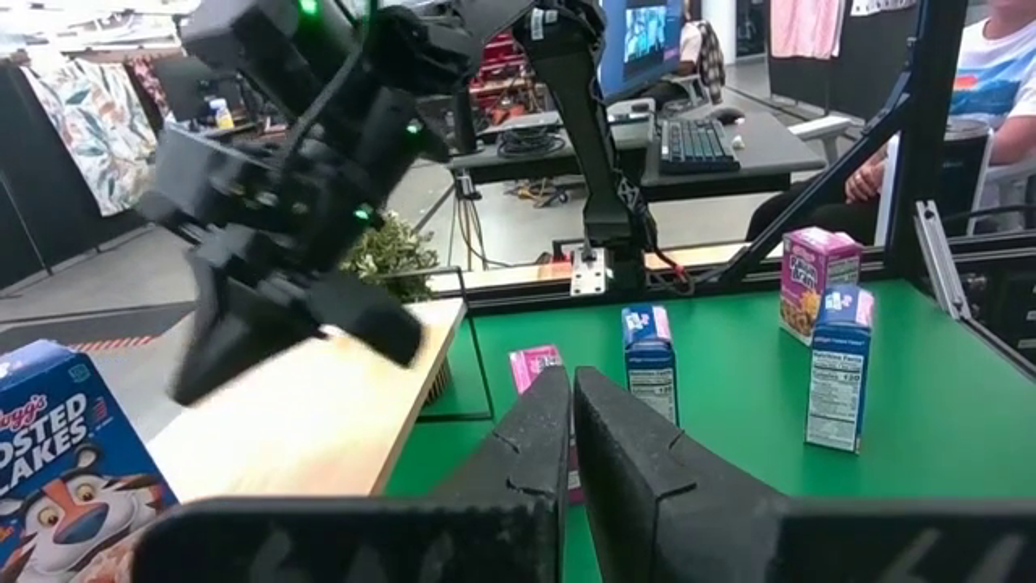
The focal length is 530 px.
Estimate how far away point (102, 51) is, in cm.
426.3
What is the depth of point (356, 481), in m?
0.309
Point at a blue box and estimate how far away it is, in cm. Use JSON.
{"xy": [839, 332], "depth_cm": 40.7}
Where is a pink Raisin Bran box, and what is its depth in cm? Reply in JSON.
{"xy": [821, 253], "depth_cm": 53.5}
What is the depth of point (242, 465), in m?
0.339
